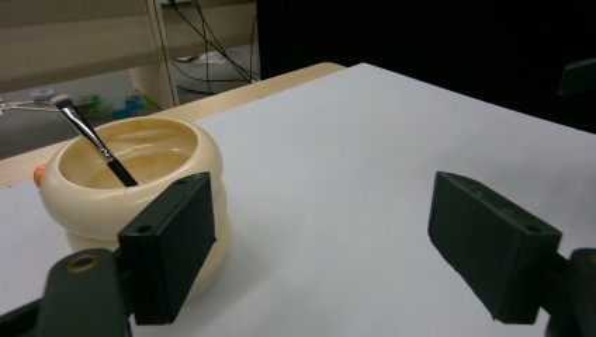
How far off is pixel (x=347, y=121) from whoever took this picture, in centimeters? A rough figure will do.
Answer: 44 cm
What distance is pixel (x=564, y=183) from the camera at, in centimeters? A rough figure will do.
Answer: 35 cm
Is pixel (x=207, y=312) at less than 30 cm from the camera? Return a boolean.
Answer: true
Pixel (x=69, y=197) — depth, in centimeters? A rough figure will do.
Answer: 16 cm
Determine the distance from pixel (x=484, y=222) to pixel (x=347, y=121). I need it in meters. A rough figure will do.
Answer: 0.37 m
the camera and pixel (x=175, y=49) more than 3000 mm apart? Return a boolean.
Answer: false
